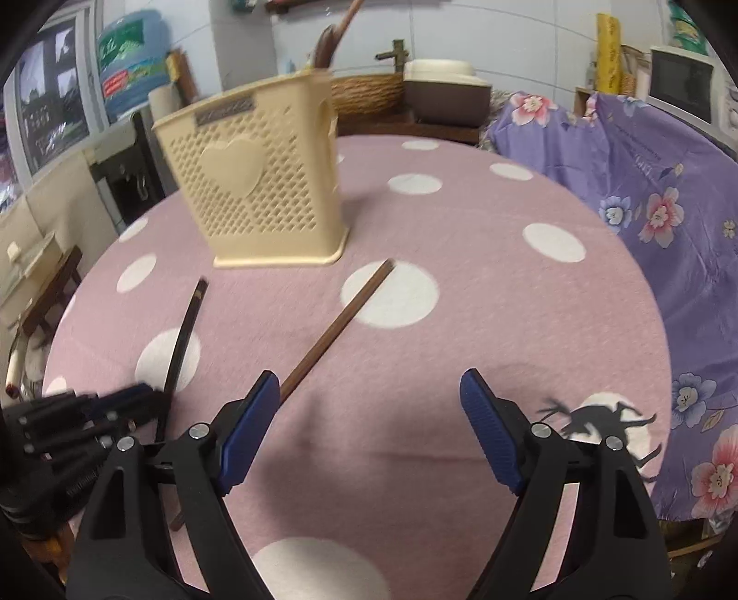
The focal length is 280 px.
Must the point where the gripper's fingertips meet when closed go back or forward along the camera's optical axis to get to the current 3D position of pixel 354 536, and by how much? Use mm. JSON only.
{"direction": "back", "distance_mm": 31}

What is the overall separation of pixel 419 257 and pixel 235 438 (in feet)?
0.657

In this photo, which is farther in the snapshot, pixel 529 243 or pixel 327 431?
pixel 529 243

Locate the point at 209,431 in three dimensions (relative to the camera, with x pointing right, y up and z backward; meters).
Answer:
(-0.049, -0.041, -0.070)

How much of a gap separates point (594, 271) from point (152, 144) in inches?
42.20

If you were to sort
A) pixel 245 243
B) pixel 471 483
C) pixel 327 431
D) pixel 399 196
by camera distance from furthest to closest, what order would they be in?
pixel 399 196 → pixel 245 243 → pixel 327 431 → pixel 471 483

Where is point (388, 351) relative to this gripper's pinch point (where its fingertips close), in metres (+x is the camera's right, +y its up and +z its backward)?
(0.010, 0.004, -0.044)

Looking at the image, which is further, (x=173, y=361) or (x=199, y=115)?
(x=173, y=361)

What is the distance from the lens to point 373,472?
0.400 ft

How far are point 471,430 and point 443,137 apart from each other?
0.715 meters

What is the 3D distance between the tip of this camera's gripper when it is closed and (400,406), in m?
0.033

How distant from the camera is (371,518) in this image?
105 millimetres

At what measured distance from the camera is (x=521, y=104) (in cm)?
53.8

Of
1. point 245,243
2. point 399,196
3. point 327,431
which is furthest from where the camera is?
point 399,196

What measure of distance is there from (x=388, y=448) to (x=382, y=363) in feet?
0.172

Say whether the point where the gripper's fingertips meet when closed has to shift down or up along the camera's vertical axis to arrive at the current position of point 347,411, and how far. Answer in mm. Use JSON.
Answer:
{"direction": "down", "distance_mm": 26}

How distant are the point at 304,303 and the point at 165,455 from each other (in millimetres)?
155

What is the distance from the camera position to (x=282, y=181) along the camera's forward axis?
0.605 ft

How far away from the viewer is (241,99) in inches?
5.34

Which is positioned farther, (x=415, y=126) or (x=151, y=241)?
(x=415, y=126)

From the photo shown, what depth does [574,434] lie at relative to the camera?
117mm

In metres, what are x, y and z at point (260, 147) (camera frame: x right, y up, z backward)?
(-0.074, 0.103, -0.163)

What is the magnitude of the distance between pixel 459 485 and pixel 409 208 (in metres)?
0.267

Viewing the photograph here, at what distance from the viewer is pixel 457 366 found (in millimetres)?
161

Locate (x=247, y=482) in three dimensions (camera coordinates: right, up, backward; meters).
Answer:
(-0.065, -0.098, -0.118)

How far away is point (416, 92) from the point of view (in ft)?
1.873

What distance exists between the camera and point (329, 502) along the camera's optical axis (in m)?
0.111
